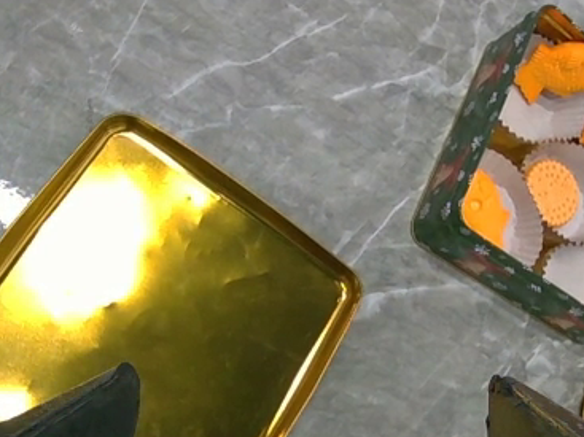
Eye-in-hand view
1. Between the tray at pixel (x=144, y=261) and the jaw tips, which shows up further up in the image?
the tray at pixel (x=144, y=261)
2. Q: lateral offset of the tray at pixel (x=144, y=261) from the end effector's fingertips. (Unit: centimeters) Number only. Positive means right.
-10.0
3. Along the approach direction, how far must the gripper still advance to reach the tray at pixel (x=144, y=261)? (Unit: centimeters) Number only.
15.4
